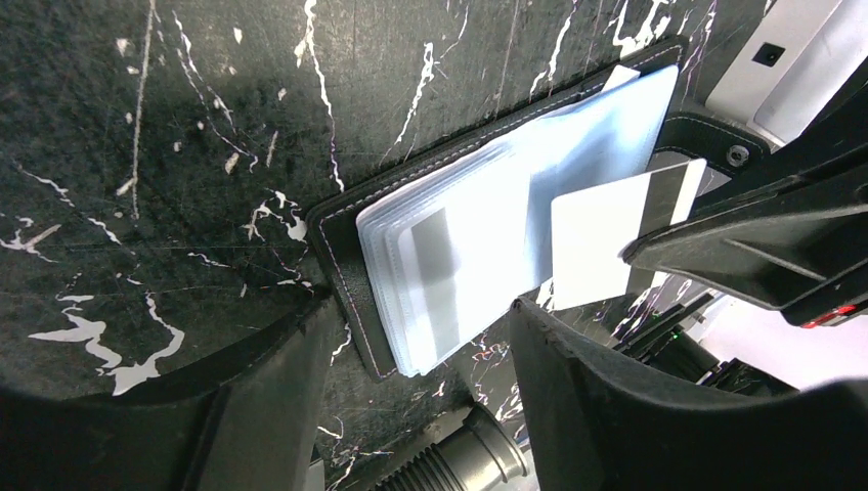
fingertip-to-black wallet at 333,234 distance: 4.0 centimeters
